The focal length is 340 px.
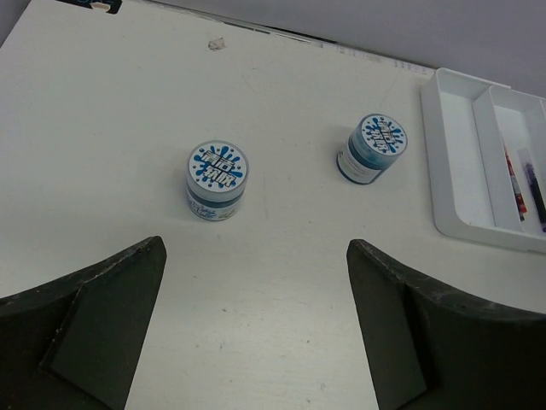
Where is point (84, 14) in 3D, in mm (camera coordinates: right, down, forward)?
(-265, -280, 480)

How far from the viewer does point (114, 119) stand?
419 mm

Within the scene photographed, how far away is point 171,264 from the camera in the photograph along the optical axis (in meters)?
0.360

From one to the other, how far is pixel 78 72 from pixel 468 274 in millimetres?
572

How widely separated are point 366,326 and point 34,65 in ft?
1.677

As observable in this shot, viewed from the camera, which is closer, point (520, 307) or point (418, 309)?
point (418, 309)

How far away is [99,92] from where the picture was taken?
1.414ft

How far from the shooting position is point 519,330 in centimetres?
4.8

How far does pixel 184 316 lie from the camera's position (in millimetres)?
341

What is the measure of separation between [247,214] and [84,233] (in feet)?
0.589

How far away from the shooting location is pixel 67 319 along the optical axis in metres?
0.080

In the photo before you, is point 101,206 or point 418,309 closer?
point 418,309

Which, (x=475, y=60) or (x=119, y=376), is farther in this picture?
(x=475, y=60)

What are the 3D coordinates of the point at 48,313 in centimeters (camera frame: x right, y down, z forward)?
(-4.8, 2.3, 7.3)

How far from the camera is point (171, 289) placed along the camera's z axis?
1.145 feet

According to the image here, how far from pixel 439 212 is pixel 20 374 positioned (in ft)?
1.524

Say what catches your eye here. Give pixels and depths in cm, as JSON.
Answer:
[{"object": "jar", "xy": [217, 178], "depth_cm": 33.5}]

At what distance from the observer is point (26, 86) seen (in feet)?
1.360
